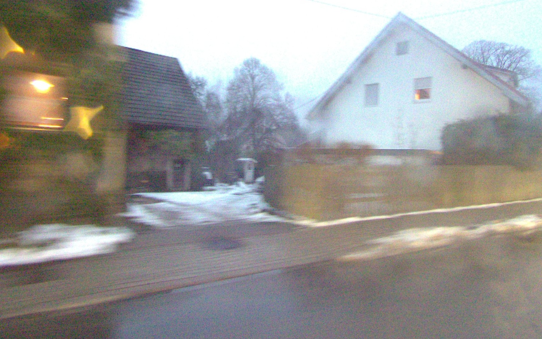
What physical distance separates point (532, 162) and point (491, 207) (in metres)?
2.81

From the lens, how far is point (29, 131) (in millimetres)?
5628

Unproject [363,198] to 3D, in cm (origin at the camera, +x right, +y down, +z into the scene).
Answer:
(218, 66, 790)

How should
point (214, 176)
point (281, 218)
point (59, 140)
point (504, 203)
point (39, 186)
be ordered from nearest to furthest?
point (39, 186), point (59, 140), point (281, 218), point (504, 203), point (214, 176)

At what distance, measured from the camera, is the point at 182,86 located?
2166 centimetres

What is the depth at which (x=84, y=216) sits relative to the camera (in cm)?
619

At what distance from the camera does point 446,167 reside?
976 cm

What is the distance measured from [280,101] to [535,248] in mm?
32426

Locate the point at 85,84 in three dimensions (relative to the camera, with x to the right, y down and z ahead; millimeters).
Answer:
(-3582, -1587, 6176)

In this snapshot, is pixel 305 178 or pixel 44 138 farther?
pixel 305 178

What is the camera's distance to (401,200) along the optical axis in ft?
28.6

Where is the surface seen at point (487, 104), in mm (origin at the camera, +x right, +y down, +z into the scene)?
(10511, -3030, 16406)

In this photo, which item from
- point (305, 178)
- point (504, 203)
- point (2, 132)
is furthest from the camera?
point (504, 203)

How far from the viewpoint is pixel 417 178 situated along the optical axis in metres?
9.06

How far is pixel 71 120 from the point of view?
6053 mm

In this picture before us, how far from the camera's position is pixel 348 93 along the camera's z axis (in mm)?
20754

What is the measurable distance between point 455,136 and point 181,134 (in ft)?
45.9

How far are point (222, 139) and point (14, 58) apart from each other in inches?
858

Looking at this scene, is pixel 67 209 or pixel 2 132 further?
pixel 67 209

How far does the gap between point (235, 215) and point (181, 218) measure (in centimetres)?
159

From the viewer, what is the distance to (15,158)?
214 inches

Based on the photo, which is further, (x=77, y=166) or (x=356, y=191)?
(x=356, y=191)

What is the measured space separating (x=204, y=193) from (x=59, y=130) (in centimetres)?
1080
